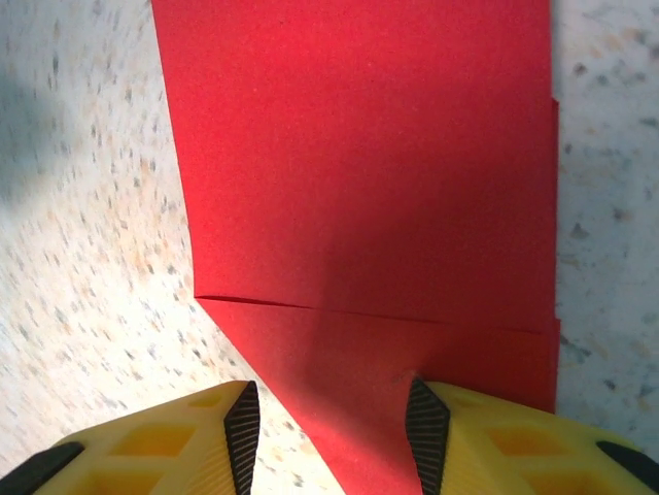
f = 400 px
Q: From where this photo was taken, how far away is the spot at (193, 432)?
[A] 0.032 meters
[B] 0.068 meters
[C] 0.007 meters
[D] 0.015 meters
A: B
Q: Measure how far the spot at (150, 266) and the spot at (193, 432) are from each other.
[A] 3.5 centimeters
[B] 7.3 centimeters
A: B
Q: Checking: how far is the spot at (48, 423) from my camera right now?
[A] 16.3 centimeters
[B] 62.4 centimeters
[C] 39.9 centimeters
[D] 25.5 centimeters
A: A
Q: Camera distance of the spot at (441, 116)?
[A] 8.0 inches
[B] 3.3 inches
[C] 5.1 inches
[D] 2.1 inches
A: B
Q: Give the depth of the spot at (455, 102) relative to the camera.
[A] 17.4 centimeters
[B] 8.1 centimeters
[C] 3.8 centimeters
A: B
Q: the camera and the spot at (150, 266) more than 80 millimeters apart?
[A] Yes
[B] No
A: A
